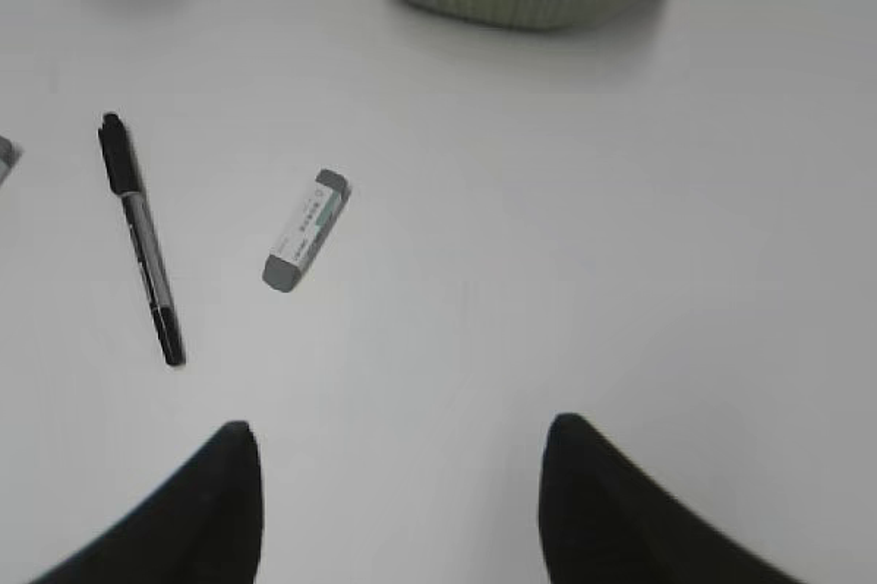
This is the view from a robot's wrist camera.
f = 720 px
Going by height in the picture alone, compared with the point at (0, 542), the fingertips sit higher.
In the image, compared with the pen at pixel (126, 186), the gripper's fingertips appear lower.
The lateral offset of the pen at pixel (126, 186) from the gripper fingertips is 132 mm to the left.
